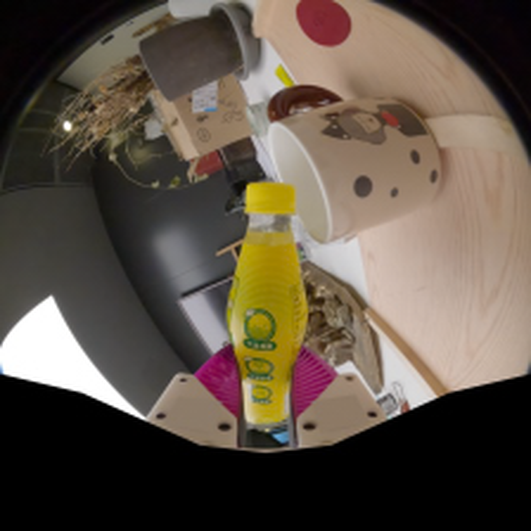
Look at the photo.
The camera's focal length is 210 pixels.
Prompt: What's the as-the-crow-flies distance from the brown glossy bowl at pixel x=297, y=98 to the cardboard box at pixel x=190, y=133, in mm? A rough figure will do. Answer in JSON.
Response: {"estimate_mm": 560}

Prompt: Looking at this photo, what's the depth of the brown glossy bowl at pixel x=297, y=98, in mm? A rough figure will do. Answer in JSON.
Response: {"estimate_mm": 127}

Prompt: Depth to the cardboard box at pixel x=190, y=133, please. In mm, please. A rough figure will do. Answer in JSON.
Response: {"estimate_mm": 533}

